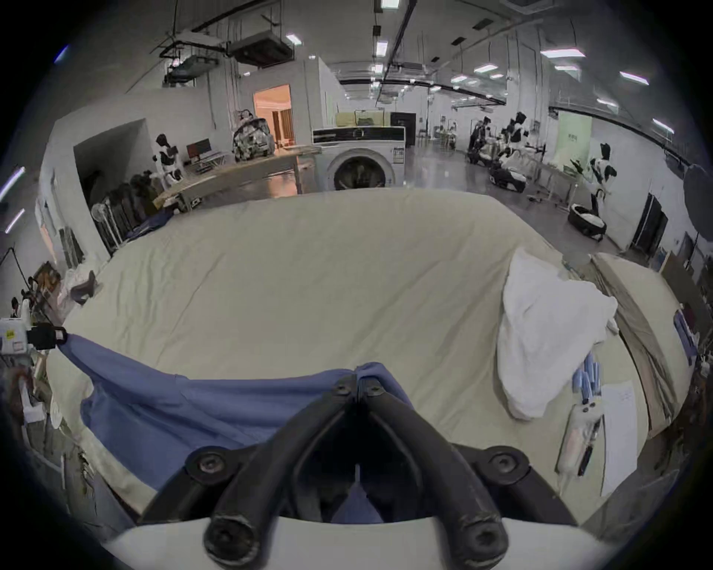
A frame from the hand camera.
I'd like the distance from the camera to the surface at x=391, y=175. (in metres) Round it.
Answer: 1.28 m
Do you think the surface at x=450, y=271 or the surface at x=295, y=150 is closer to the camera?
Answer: The surface at x=450, y=271
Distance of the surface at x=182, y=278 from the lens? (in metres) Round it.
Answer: 0.45 m
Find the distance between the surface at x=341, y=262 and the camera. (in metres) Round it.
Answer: 0.46 m
